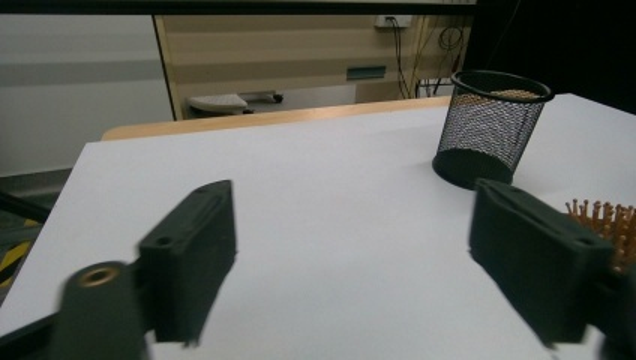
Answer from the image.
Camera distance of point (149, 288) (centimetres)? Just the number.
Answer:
6.4
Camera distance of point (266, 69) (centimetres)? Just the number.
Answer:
145.2
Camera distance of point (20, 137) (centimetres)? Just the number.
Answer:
122.3
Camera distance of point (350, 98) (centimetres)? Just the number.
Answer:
229.9
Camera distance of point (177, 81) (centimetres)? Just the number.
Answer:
135.3
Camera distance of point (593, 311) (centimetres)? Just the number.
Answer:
6.6
